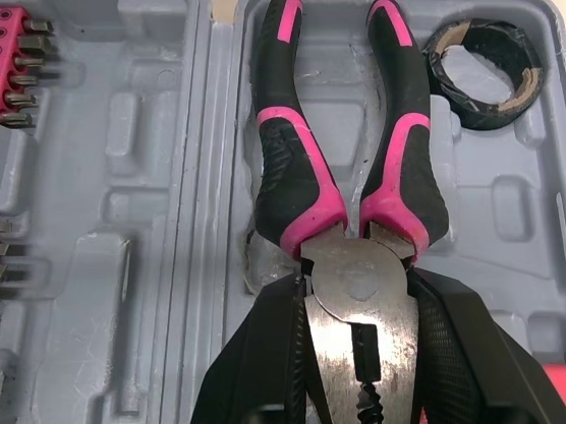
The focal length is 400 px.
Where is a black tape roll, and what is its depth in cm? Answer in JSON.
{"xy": [485, 74], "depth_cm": 15.5}
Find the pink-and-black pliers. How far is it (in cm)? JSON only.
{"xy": [324, 210], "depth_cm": 9.5}
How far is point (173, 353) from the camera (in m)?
0.12
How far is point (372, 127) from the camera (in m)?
0.15
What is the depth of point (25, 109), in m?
0.14
